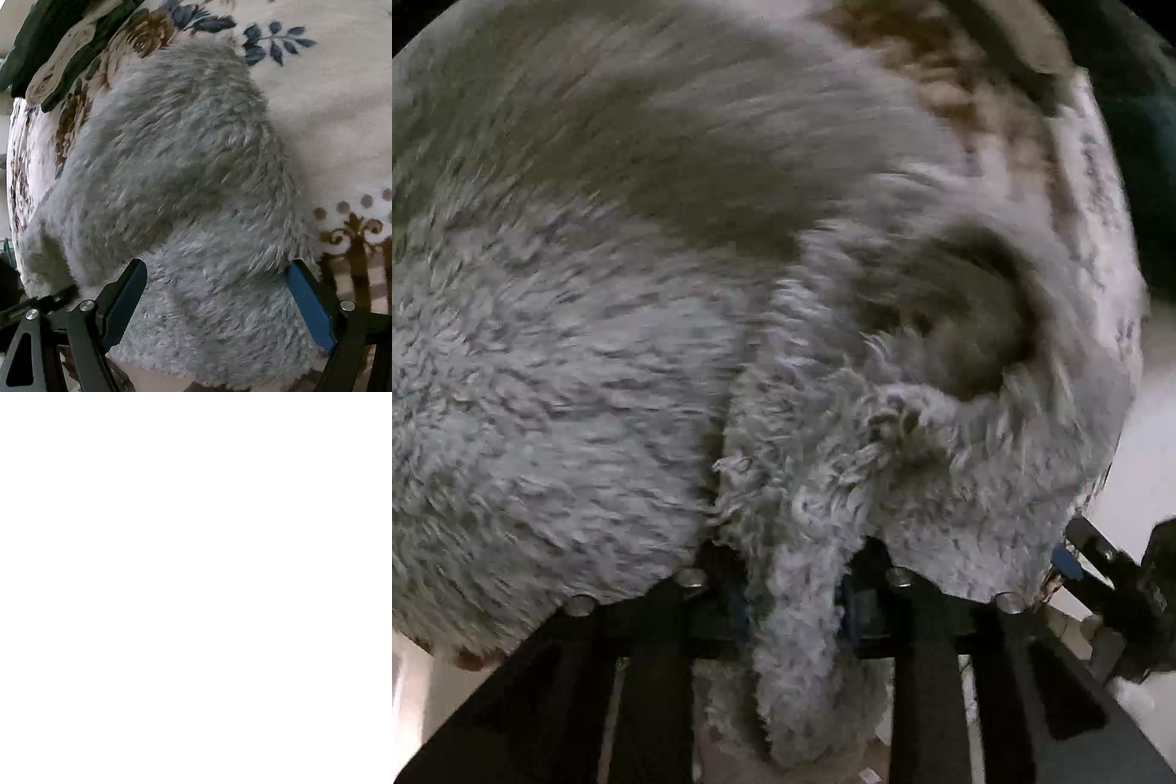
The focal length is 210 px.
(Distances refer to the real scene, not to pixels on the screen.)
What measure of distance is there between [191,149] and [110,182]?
0.065 meters

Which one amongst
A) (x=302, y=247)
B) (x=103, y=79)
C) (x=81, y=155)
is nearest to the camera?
(x=302, y=247)

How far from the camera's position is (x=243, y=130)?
0.115 m

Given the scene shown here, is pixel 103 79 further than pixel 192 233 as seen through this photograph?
Yes

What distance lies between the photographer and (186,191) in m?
0.127

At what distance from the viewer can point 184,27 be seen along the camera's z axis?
0.194m

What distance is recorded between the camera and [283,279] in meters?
0.108

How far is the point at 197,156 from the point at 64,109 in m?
0.354

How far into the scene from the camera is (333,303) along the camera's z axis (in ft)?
0.203

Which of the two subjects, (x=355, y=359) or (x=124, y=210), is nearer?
(x=355, y=359)

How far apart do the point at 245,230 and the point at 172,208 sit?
47mm

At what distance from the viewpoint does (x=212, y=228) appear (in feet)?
0.407

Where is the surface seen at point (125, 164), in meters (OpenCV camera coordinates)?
(-0.048, -0.021, 0.137)

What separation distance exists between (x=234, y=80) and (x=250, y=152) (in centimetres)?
5.0

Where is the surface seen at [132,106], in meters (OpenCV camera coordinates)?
(-0.045, -0.061, 0.132)

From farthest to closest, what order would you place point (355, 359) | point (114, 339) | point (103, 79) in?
point (103, 79)
point (114, 339)
point (355, 359)

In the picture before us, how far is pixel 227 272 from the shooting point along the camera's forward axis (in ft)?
0.383

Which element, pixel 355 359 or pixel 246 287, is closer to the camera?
pixel 355 359

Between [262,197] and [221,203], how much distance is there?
0.078 feet

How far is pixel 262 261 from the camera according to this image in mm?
110

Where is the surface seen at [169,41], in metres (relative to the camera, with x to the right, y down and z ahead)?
(-0.037, -0.183, 0.202)

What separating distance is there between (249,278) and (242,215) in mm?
37

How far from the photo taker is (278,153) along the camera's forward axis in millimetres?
115
